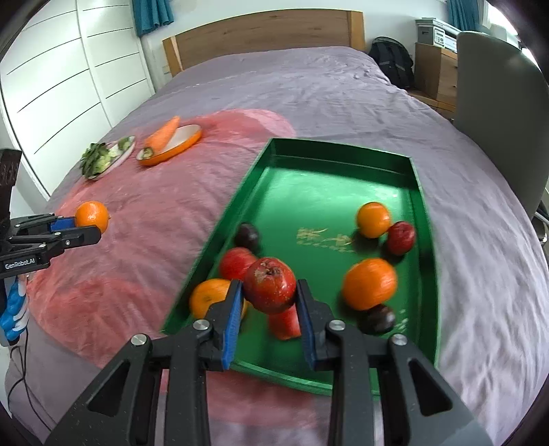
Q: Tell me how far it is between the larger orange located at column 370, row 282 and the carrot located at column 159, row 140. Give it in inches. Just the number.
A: 19.0
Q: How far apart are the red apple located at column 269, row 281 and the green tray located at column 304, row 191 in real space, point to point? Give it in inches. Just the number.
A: 7.2
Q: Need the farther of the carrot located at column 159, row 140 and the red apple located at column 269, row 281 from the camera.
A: carrot
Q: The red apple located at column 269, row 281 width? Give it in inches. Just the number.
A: 1.1
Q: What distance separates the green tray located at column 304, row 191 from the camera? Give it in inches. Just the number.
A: 10.4
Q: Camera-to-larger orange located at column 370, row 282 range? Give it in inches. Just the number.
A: 5.5
